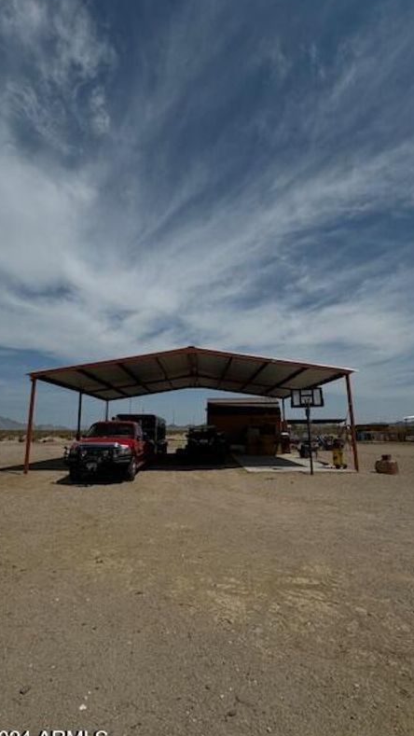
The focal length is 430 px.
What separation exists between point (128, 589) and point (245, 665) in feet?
6.24

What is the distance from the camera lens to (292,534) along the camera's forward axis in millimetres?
7214

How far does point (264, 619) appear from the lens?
401 centimetres

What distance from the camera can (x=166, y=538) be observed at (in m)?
6.91

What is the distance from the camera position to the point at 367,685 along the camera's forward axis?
9.94ft

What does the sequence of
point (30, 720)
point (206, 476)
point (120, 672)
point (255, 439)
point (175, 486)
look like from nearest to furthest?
point (30, 720) → point (120, 672) → point (175, 486) → point (206, 476) → point (255, 439)

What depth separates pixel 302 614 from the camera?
13.6ft

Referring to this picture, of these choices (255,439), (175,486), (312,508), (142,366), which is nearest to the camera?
(312,508)

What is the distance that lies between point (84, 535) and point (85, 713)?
178 inches

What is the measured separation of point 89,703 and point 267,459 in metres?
20.3

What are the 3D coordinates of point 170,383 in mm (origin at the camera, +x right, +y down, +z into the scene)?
(-2429, 1115, 28491)

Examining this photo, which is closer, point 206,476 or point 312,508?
point 312,508

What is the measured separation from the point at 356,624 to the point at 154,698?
205 centimetres

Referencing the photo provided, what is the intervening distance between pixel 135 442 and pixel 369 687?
1270 centimetres

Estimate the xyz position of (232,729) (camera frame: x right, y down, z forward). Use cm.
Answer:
(15, 218, 257)

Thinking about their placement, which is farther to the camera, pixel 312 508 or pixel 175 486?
pixel 175 486

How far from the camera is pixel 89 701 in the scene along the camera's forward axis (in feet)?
9.20

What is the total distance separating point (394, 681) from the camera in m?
3.07

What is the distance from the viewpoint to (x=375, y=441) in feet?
143

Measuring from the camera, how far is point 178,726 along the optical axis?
2.60 m

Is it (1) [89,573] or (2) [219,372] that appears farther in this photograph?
(2) [219,372]

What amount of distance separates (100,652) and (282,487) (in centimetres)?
1022

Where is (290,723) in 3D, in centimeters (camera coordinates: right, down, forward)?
(51, 219, 263)
